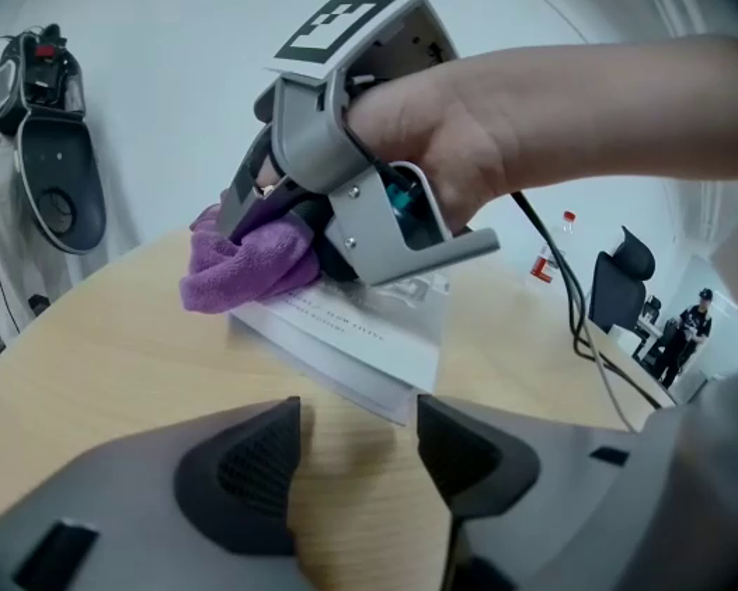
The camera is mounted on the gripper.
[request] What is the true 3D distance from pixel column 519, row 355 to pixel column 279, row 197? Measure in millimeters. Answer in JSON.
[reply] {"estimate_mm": 287}
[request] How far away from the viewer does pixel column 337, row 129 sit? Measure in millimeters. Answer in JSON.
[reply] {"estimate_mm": 78}
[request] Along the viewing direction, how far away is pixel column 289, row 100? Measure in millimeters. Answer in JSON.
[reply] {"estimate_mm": 82}
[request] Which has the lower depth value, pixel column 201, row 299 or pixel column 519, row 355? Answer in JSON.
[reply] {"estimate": "pixel column 201, row 299"}
